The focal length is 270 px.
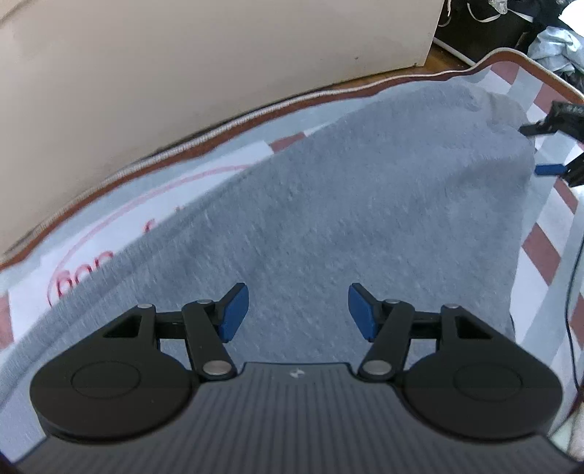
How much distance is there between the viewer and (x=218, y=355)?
2.72 inches

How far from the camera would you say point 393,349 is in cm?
7.1

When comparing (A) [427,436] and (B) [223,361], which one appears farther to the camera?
(B) [223,361]

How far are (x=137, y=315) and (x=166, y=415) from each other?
54 millimetres

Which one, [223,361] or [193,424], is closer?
[193,424]

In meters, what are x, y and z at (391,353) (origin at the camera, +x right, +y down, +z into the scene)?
(0.026, 0.032, 0.068)

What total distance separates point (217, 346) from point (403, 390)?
0.172ft

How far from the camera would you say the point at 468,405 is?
43 mm

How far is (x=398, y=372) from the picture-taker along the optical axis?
0.06 m

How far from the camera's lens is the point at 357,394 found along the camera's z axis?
2.08 inches

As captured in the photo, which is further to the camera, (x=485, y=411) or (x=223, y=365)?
(x=223, y=365)

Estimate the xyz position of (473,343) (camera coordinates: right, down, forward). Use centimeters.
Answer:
(5.2, 3.1, 6.4)

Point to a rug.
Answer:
(204, 168)

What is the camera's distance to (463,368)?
54 millimetres

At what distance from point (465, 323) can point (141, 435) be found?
0.10 meters

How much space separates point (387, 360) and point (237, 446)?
45 millimetres

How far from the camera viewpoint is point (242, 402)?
50 millimetres

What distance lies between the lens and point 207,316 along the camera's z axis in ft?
0.33
